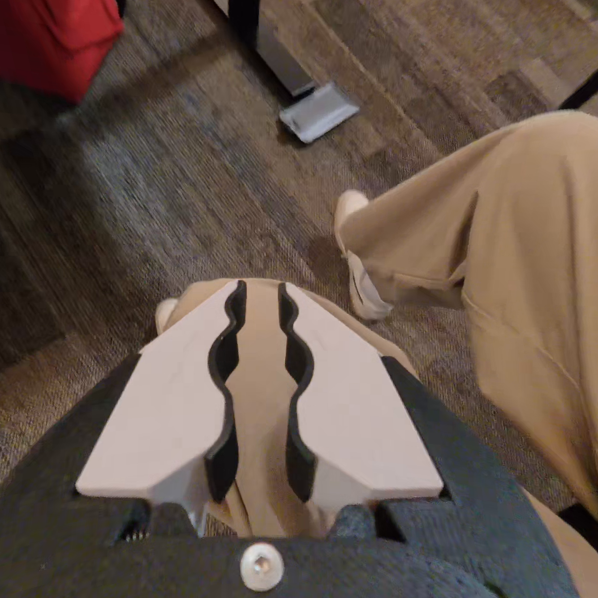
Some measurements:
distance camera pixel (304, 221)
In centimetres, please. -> Depth: 90.4 cm.
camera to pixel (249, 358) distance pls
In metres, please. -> Looks like 0.256 m.
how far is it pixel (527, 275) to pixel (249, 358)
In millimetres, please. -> Around 227 mm.
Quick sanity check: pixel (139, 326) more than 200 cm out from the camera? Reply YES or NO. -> NO
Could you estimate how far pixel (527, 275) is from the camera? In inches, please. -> 11.9 in.
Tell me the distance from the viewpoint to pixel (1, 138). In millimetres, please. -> Roughly 822 mm from the viewpoint.
